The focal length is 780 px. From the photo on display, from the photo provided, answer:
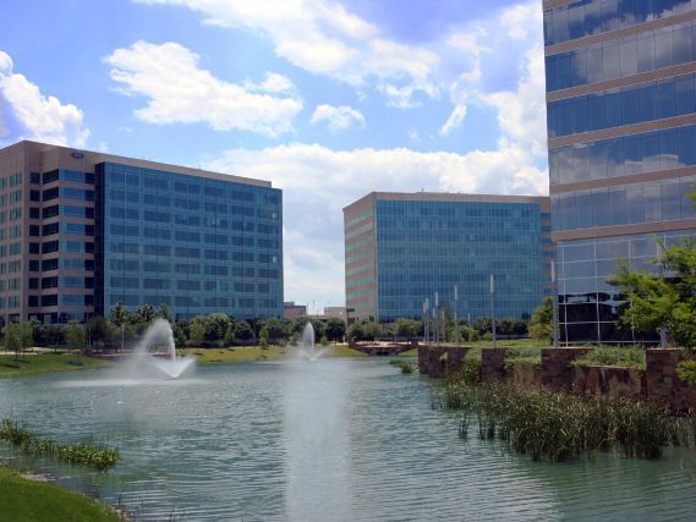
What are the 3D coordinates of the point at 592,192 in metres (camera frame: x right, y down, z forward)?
(18.87, -5.28, 59.86)

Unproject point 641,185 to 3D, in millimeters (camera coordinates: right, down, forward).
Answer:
(21808, -5632, 57584)

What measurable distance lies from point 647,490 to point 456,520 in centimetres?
610

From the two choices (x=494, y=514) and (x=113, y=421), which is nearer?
(x=494, y=514)

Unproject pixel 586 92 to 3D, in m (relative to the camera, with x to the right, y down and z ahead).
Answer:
(18.54, -13.12, 60.33)

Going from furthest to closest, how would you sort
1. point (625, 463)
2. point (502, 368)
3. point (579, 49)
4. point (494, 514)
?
point (579, 49) > point (502, 368) > point (625, 463) > point (494, 514)

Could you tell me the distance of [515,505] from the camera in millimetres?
19988

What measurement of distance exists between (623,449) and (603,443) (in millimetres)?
921

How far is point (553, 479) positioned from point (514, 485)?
1.45m

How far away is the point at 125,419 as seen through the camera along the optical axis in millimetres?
41564

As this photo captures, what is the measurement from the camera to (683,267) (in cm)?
1948

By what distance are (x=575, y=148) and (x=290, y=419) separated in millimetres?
33747

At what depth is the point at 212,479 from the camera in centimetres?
2452

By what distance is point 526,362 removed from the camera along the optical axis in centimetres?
4753

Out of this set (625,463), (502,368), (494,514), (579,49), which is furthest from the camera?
(579,49)

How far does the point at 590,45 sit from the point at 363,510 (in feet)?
165

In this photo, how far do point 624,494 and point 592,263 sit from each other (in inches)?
1584

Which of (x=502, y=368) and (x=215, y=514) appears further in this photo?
(x=502, y=368)

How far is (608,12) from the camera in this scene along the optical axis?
5965cm

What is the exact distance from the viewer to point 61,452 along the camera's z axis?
92.4 feet

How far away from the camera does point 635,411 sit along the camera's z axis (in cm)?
2703

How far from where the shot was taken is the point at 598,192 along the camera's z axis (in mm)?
59537

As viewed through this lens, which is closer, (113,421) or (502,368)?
(113,421)
